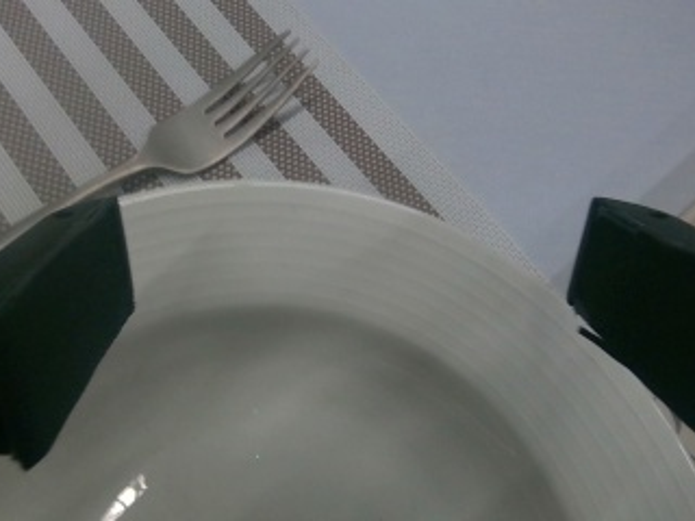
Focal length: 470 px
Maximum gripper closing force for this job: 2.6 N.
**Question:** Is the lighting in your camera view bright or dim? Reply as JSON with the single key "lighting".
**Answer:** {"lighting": "dim"}

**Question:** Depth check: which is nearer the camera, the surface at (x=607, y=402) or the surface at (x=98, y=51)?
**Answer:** surface at (x=607, y=402)

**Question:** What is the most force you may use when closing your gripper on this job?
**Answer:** I may use at most 2.6 N when closing my gripper.

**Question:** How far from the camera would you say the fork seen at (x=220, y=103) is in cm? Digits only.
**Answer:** 16.2

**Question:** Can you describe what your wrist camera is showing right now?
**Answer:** A pale round dish sits between two dark gripper fingers, with a metal fork on a brown-and-white striped placemat behind it and a pale surface beyond.

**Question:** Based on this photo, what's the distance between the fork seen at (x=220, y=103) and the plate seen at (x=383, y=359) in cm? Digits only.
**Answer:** 10.4

